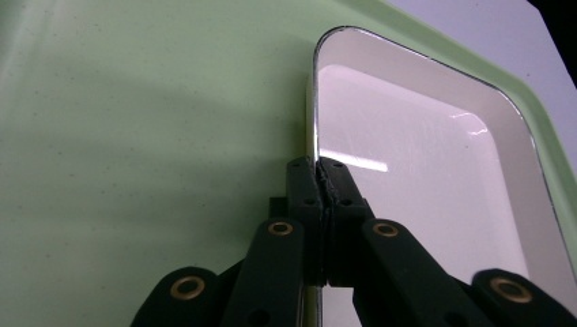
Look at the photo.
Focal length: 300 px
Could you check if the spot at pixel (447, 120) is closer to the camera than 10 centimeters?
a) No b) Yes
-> a)
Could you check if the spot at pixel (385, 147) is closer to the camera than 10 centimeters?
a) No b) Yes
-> a)
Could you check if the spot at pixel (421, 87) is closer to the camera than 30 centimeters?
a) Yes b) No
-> a)
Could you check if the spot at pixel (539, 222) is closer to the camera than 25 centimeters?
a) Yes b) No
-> a)
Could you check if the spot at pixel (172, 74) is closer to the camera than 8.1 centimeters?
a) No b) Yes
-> a)
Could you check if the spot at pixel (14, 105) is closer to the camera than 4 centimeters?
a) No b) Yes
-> a)
